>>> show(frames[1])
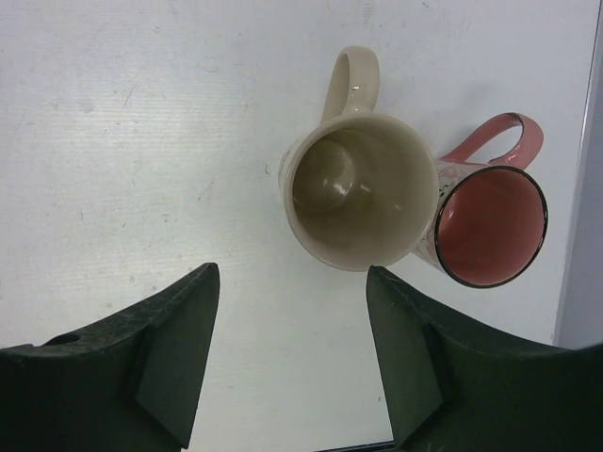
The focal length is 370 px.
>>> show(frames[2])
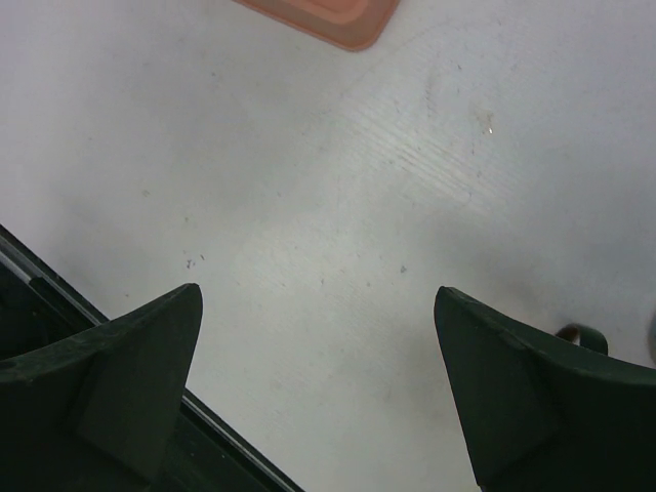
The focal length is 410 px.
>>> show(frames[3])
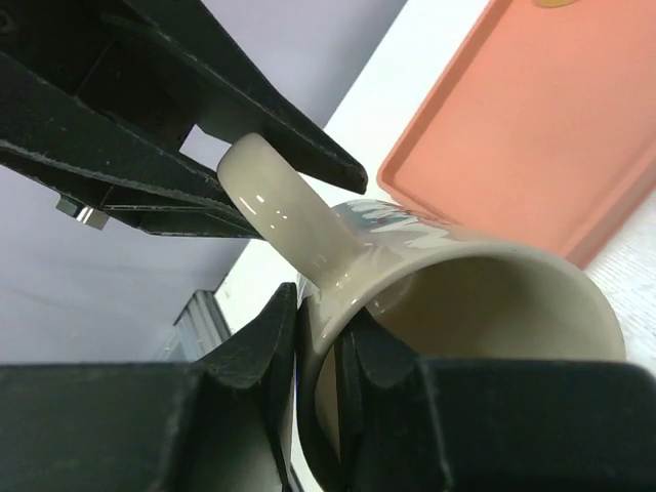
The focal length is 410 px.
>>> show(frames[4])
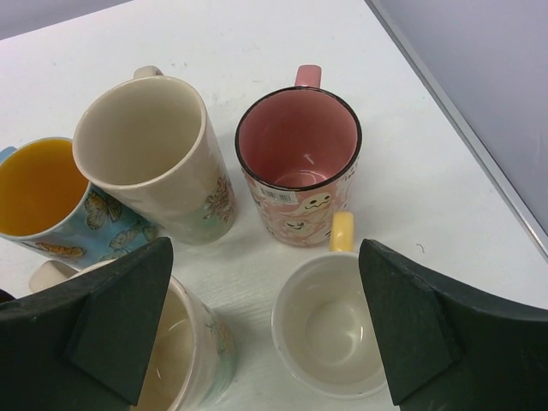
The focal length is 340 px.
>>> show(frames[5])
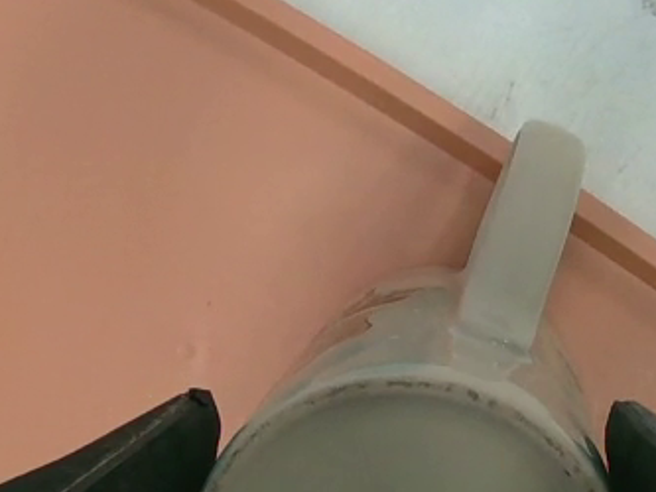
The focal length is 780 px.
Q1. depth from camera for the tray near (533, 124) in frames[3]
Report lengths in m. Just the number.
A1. 0.379

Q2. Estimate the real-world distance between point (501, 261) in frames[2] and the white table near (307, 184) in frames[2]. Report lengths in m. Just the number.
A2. 0.165

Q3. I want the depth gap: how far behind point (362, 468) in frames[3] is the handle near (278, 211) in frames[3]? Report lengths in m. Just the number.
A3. 0.039

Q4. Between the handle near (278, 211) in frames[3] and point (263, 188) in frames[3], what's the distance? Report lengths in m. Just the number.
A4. 0.007

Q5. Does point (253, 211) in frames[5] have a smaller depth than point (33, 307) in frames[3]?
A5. yes

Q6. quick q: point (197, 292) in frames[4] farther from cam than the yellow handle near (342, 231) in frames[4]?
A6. yes

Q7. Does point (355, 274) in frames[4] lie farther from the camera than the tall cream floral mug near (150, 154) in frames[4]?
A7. no

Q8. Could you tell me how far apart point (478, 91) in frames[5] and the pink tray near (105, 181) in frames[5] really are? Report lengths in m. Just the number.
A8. 0.132

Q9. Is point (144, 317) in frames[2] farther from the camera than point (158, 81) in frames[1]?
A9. no

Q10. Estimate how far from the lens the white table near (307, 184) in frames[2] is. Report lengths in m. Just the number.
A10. 0.342

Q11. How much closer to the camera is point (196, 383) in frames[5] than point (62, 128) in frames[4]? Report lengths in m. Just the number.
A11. 0.138

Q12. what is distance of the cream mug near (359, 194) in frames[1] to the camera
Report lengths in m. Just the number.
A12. 0.337

